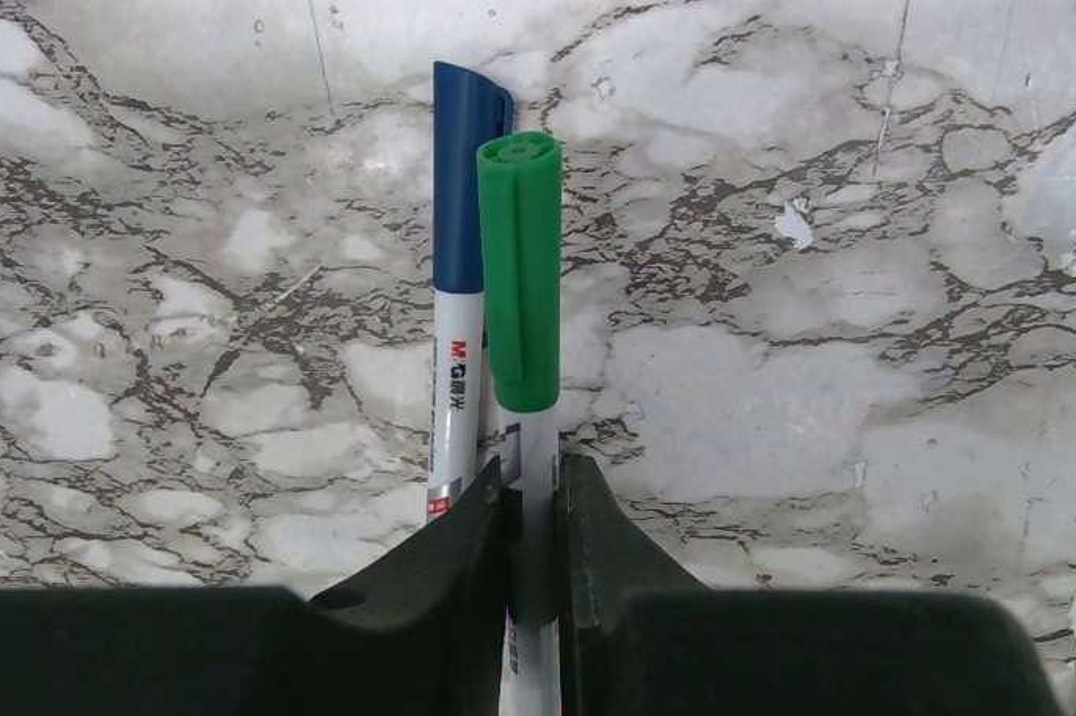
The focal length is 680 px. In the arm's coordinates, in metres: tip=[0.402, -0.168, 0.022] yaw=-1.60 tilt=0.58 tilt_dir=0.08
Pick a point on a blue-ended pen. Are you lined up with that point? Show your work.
Blue-ended pen: at (471, 102)
Going straight down, the gripper lands at: (542, 456)
Gap right in the picture ≈ -0.011 m
Gap up in the picture ≈ 0.075 m
Picture right, in the arm's axes = (cos(yaw), sin(yaw)) = (cos(-1.60), sin(-1.60)) = (-0.029, -1.000)
Picture up, in the arm's axes = (-sin(yaw), cos(yaw)) = (1.000, -0.029)
Move = gap right * picture right + gap up * picture up = -0.011 * (-0.029, -1.000) + 0.075 * (1.000, -0.029) = (0.075, 0.009) m
Goal = tip + move = (0.402, -0.168) + (0.075, 0.009) = (0.477, -0.159) m
Distance to move = sqrt(0.075^2 + 0.009^2) = 0.076 m
Lined up (within 0.02 m)? 0.076 >= 0.02, so no
